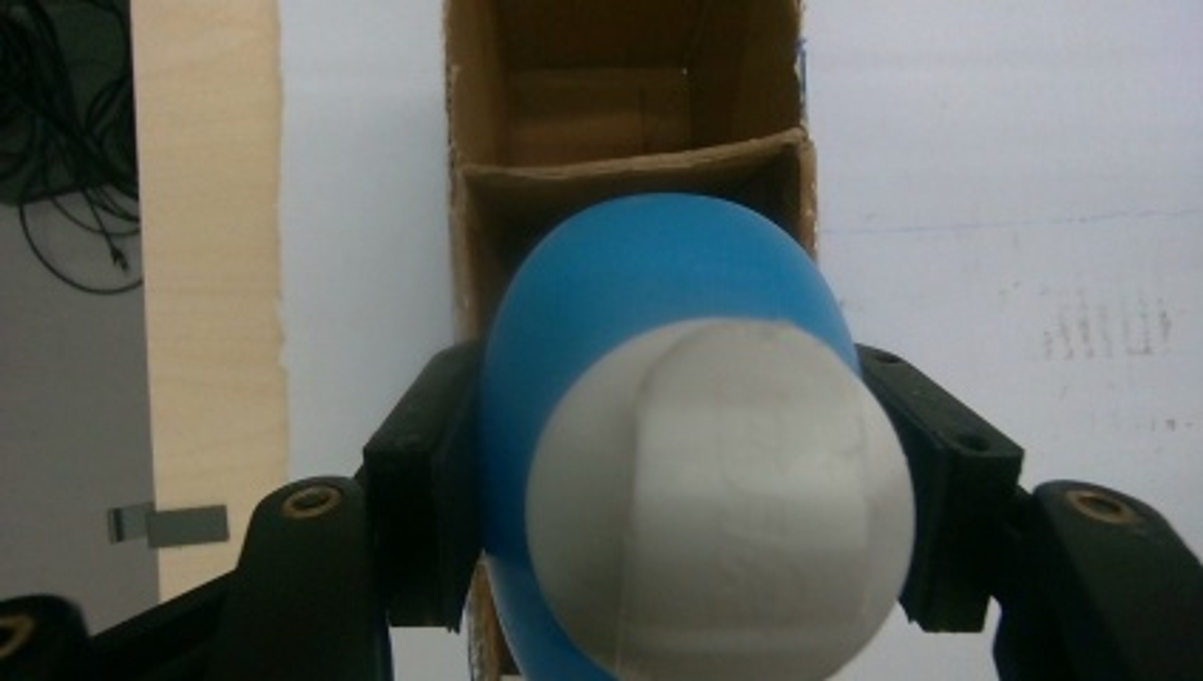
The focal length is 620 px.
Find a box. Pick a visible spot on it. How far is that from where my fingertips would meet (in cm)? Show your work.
Where the fingertips would meet: pixel (654, 382), depth ≈ 11.4 cm
Box: pixel (619, 97), depth ≈ 30.8 cm
Ahead = object depth − fingertip depth = 30.8 − 11.4 = 19.4 cm
Right of the fingertips ≈ -0.1 cm
Down from the fingertips ≈ -13.0 cm
Distance = √(ahead² + right² + down²) = √(19.4² + (-0.1)² + (-13.0)²) = 23.4 cm
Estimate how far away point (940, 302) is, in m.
0.320
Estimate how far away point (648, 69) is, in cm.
30.9
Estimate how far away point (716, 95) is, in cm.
25.1
